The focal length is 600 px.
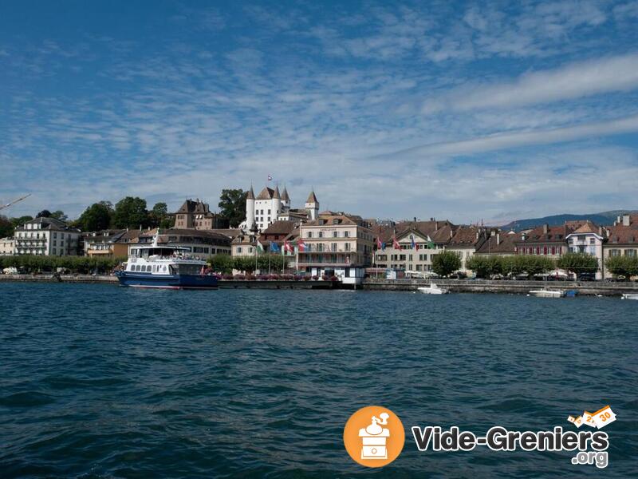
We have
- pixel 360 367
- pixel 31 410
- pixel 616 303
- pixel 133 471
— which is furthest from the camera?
pixel 616 303

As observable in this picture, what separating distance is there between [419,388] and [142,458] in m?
7.31

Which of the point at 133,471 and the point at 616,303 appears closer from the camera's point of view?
the point at 133,471

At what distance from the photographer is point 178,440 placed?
34.7 ft

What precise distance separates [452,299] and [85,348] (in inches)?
1674

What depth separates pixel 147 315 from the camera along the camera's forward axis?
33.8 m

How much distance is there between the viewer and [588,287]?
6938 centimetres

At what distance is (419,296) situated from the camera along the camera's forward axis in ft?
209

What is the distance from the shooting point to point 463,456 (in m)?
10.1

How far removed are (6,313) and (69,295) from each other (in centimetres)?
2088

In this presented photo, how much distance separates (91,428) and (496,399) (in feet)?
28.2

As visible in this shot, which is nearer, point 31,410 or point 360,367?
point 31,410

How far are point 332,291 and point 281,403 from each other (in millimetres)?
60605

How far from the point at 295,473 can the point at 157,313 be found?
91.5 feet

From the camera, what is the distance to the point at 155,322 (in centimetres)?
2938

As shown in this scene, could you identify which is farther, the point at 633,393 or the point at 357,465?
the point at 633,393

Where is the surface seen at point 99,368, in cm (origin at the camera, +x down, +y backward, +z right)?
(358, -1677, -610)

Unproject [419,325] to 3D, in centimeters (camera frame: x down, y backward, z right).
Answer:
(434, -3055, 507)

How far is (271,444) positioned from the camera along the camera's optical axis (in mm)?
10500

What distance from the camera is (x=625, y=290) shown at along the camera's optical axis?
6625cm

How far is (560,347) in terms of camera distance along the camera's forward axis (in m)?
22.6

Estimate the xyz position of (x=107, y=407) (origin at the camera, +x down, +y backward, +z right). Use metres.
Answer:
(3.53, -12.69, -4.45)

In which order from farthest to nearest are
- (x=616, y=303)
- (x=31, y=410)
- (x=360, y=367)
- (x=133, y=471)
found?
(x=616, y=303), (x=360, y=367), (x=31, y=410), (x=133, y=471)
